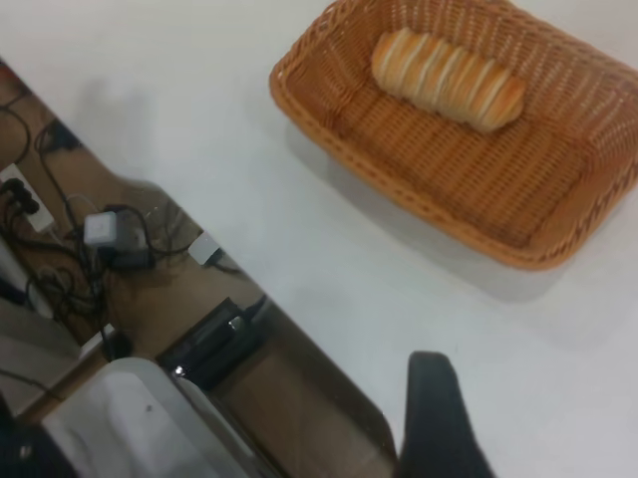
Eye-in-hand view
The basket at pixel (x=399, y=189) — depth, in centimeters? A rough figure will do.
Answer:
48cm
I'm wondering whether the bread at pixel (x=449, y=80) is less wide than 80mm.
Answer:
yes
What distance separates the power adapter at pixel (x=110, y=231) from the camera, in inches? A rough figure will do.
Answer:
56in
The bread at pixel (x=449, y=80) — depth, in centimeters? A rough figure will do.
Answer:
54cm
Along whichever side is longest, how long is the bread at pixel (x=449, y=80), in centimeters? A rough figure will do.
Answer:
15cm
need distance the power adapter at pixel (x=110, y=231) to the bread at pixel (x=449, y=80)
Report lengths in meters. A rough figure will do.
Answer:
1.07m
